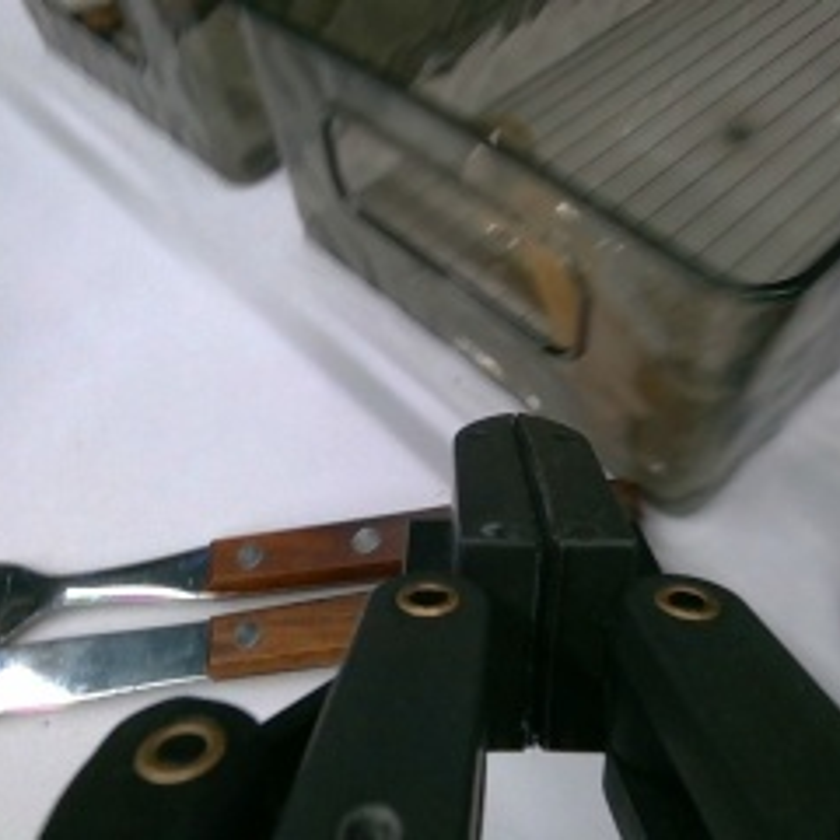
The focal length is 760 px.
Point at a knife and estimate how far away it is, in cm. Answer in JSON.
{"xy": [26, 677], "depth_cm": 16.7}
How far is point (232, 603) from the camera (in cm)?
17.4
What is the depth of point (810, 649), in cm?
15.9
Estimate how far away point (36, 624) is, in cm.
17.5
